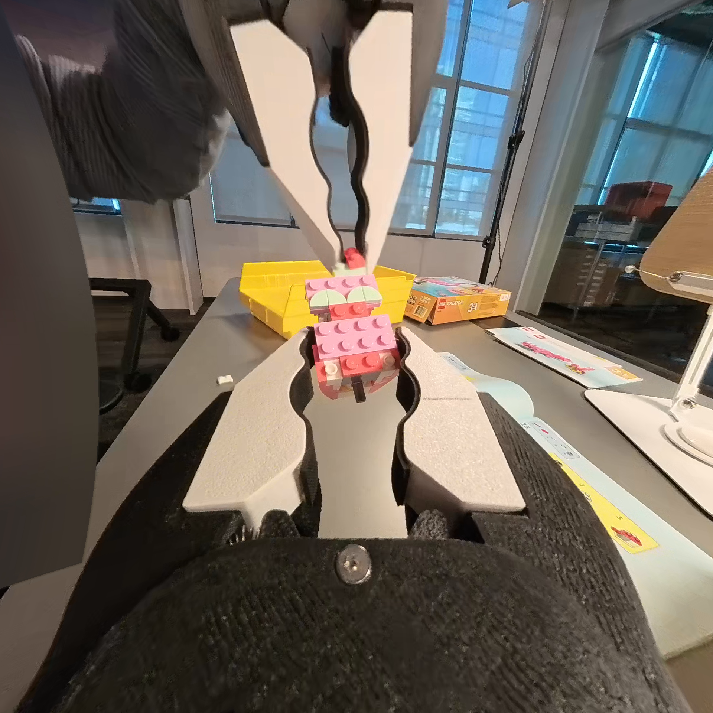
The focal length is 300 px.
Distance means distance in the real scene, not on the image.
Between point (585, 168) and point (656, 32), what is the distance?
4.868 ft

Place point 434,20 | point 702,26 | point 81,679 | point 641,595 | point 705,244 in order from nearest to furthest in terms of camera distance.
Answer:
point 81,679, point 434,20, point 641,595, point 705,244, point 702,26

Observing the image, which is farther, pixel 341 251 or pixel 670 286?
pixel 670 286

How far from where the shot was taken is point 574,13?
2.62 metres

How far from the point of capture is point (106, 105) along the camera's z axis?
22.2 cm

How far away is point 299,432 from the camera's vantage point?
0.08 metres

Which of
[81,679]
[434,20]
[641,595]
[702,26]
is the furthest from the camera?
[702,26]

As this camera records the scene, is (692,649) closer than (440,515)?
No

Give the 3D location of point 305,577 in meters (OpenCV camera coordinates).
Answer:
(-0.008, 0.036, 0.049)

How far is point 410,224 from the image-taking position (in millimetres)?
3257

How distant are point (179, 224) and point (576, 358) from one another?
9.277 feet

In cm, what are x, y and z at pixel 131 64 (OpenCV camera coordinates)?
(-14.0, -18.2, 18.7)

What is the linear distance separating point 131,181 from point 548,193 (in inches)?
146.00

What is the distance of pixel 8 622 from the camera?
15.3cm

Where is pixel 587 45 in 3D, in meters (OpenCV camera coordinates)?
(1.963, -2.638, 2.541)

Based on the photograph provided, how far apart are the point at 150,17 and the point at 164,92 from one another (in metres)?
0.04

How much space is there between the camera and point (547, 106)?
2.91 meters

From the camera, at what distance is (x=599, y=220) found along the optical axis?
3.14 meters

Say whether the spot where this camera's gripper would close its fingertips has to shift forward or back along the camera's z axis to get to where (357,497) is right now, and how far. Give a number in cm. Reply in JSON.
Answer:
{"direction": "forward", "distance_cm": 8.3}

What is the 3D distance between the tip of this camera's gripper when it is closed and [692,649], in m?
0.25

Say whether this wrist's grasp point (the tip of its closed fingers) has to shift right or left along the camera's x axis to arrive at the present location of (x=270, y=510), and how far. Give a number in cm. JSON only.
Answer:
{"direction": "left", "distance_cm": 1.9}

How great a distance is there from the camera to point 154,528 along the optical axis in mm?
59

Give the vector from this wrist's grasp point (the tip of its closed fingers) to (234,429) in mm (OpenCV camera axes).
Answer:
(-33, 33, -72)

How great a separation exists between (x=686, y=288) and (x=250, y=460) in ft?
1.52

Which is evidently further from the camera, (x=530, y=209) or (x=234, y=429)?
(x=530, y=209)

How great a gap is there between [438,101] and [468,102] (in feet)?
1.07

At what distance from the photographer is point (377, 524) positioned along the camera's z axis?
0.712 ft
